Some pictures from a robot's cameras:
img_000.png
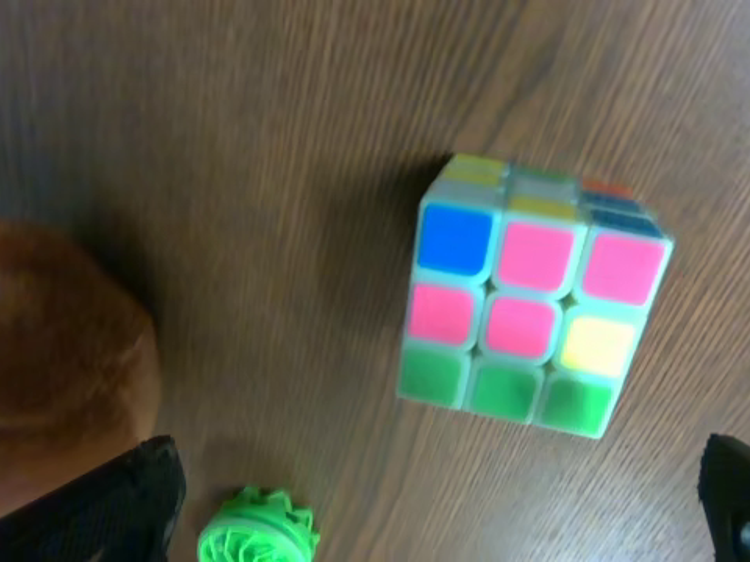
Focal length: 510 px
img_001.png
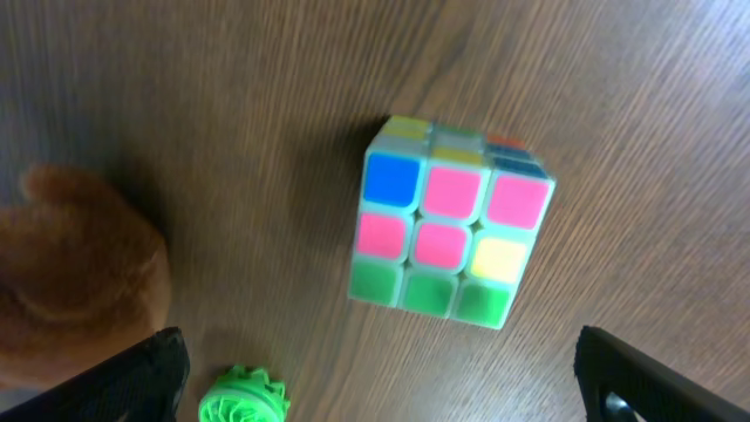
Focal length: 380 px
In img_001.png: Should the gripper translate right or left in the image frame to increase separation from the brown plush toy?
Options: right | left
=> right
